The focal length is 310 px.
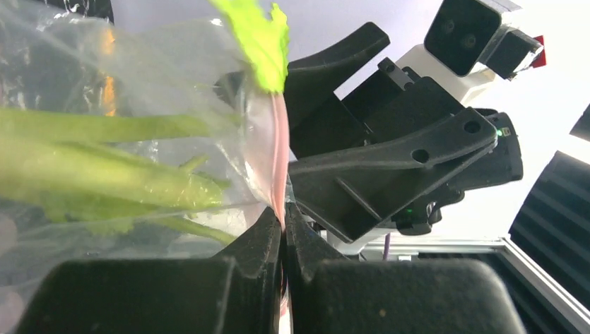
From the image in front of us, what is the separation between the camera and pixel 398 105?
19.5 cm

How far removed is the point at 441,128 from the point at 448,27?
8.7 centimetres

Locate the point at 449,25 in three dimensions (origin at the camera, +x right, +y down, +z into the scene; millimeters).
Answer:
(102, -93, 202)

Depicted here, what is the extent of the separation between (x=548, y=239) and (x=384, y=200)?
9.551 feet

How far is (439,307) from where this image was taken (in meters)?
0.031

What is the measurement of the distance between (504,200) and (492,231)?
117 millimetres

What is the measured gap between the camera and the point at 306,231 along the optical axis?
10.1 centimetres

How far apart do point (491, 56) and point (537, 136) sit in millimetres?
700

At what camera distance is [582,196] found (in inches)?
87.17

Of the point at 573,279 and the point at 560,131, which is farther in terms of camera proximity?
the point at 573,279

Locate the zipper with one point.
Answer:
(278,159)

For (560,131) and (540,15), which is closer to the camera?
(540,15)

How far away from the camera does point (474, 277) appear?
0.108 feet

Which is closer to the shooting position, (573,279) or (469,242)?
(469,242)

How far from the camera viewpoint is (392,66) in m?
0.216

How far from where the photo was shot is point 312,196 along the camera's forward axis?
150mm

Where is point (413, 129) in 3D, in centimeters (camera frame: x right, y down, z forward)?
(7.1, -2.3, 18.6)

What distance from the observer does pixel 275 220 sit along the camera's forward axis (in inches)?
4.43
